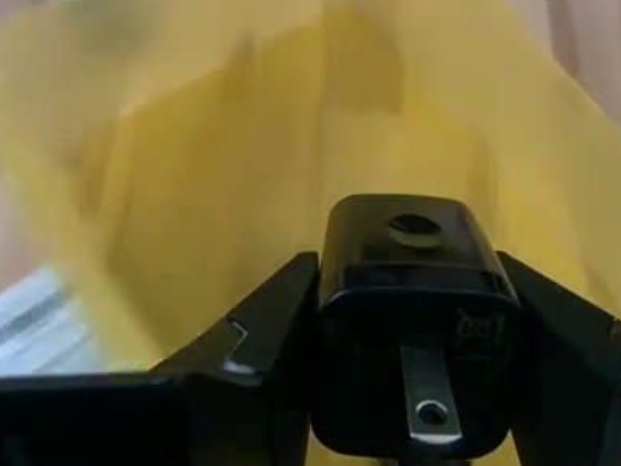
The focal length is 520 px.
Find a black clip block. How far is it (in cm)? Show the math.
Pixel: (412, 297)
Edges: (319, 326), (521, 339)
Size in pixels = sqrt((521 - 319)^2 + (339 - 326)^2) = 202 px
Real size: about 3.0 cm
Depth = focal length * real size / size in pixels = 520 * 3.0 / 202 = 7.7 cm
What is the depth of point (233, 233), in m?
0.22
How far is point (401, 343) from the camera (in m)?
0.08
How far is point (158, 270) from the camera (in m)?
0.21
